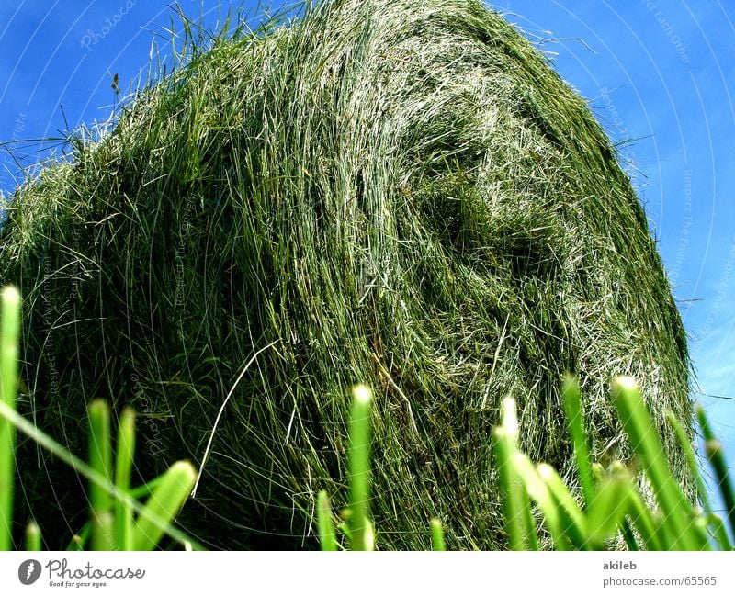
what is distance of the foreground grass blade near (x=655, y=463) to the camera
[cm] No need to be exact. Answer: The foreground grass blade near (x=655, y=463) is at a depth of 24 cm.
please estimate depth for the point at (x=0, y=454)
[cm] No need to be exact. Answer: The point at (x=0, y=454) has a depth from the camera of 22 cm.
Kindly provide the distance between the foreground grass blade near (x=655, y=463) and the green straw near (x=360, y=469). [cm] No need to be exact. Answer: Straight-line distance, the foreground grass blade near (x=655, y=463) to the green straw near (x=360, y=469): 7 cm.
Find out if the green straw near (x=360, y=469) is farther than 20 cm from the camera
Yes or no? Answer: Yes.
